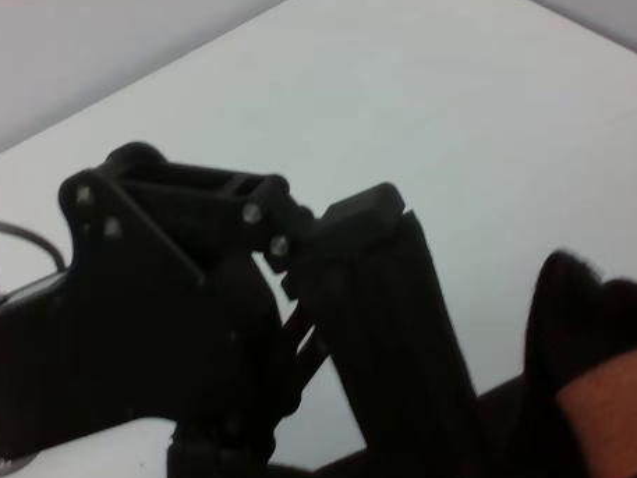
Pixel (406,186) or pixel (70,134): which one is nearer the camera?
Going with pixel (406,186).
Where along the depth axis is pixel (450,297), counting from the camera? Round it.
It's roughly 45 centimetres from the lens.
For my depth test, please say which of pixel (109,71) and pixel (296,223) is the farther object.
I'd go with pixel (109,71).
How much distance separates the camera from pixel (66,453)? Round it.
Estimated at 44 centimetres.
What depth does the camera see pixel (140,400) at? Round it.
The depth is 23 centimetres.
